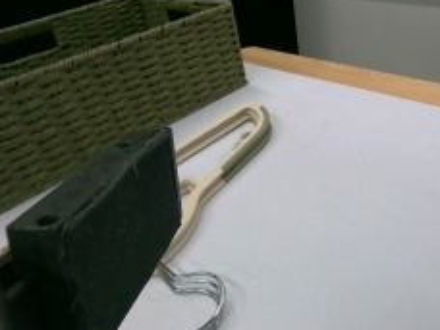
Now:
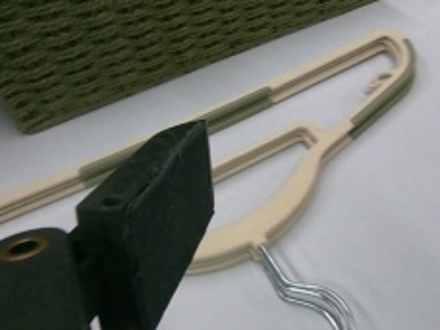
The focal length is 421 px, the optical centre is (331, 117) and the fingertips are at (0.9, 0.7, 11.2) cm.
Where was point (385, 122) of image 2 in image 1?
[250, 166]
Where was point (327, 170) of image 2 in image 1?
[207, 205]
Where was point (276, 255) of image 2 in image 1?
[170, 267]
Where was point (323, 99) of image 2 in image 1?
[202, 161]
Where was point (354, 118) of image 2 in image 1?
[223, 166]
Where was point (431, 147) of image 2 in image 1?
[283, 174]
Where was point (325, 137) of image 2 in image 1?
[202, 183]
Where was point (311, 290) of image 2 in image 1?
[198, 279]
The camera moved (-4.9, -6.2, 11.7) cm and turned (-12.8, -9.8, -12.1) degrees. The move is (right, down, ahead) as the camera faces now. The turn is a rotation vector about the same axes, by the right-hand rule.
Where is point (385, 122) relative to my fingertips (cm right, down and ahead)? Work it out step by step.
In image 1: (250, 166)
Lens distortion: small
Corrected for the turn = (250, 166) rotated by (12.8, 9.8, 12.1) degrees = (324, 62)
Shift in x = 324 − 385 = -61 px
Pixels from centre = 324 − 331 = -7 px
Depth = (focal length × move right − pixels from centre × move ahead) / shift = (421 × (-4.9) − (-7) × 11.7) / (-61) = (-2062.9 − (-81.9)) / (-61) = -1981 / (-61) = 32.5 cm
Right of the camera = (x − centre x) × depth / focal length = (385 − 331) × 32.5 / 421 = 4.2 cm
Down from the camera = (y − centre y) × depth / focal length = (122 − 117) × 32.5 / 421 = 0.4 cm
Offset = (right, down, depth) − fingertips = (4.2, 0.4, 32.5) − (0.9, 0.7, 11.2) = (3.3, -0.3, 21.3) cm
Between the fingers? no
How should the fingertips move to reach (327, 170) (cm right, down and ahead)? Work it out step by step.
In image 1: (207, 205)
Lens distortion: small
Corrected for the turn = (207, 205) rotated by (12.8, 9.8, 12.1) degrees = (278, 90)
Shift in y = 90 − 170 = -80 px
Pixels from centre = 90 − 117 = -27 px
Depth = (focal length × move down − pixels from centre × move ahead) / shift = (421 × (-6.2) − (-27) × 11.7) / (-80) = (-2610.2 − (-315.9)) / (-80) = -2294.3 / (-80) = 28.7 cm
Right of the camera = (x − centre x) × depth / focal length = (327 − 331) × 28.7 / 421 = -0.3 cm
Down from the camera = (y − centre y) × depth / focal length = (170 − 117) × 28.7 / 421 = 3.6 cm
Offset = (right, down, depth) − fingertips = (-0.3, 3.6, 28.7) − (0.9, 0.7, 11.2) = (-1.2, 2.9, 17.5) cm
Between the fingers? no
